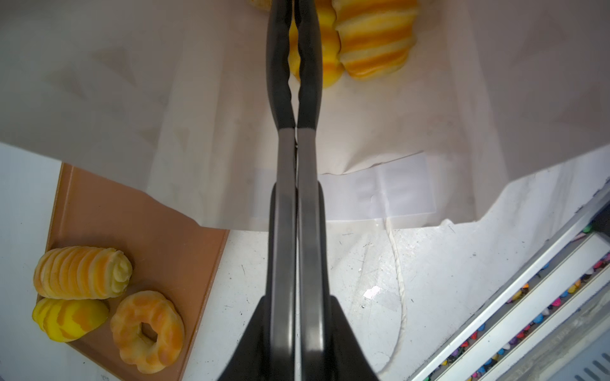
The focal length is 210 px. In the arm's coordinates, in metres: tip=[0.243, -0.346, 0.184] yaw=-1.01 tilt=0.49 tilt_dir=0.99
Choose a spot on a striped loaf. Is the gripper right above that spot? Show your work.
Striped loaf: pixel (376, 40)
Going straight down, the gripper lands at: (297, 311)
Offset right in the image ≈ 0.047 m
Offset up in the image ≈ 0.167 m
Image right, in the arm's axes = (cos(yaw), sin(yaw)) = (cos(-1.01), sin(-1.01)) = (0.532, -0.847)
Image up, in the arm's axes = (-sin(yaw), cos(yaw)) = (0.847, 0.532)
Move = offset right × image right + offset up × image up = 0.047 × (0.532, -0.847) + 0.167 × (0.847, 0.532) = (0.166, 0.049) m
Target = tip + move = (0.243, -0.346) + (0.166, 0.049) = (0.409, -0.297) m
Distance to move = √(0.166² + 0.049²) = 0.173 m
Lined up (within 0.02 m)? 0.173 ≥ 0.02, so no
